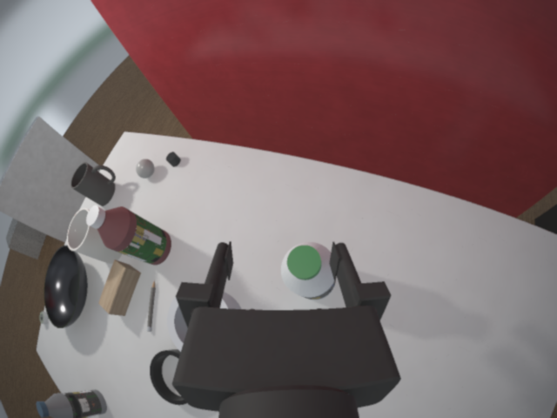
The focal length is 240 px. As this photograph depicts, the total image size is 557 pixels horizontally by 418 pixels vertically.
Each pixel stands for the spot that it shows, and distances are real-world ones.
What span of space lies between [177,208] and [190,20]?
395mm

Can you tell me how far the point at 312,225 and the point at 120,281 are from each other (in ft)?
1.106

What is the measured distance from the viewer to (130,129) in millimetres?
2199

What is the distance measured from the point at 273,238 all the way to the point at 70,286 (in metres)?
0.520

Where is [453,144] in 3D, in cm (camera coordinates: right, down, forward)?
(38.4, -14.2, 42.1)

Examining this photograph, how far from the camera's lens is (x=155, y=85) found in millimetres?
630

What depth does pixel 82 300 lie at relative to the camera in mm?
350

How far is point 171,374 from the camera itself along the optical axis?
0.301 metres

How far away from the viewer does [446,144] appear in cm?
43.2

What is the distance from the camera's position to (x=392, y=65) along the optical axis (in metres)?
0.336

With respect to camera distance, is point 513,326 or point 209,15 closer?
point 513,326

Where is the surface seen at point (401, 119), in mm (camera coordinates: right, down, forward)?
(259, -187, 440)

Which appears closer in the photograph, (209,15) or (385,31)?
(385,31)

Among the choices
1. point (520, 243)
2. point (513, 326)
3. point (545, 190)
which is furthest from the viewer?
point (545, 190)

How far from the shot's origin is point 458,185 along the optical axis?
526 mm

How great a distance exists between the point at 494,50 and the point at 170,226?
62.8cm

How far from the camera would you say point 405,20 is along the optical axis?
249 mm
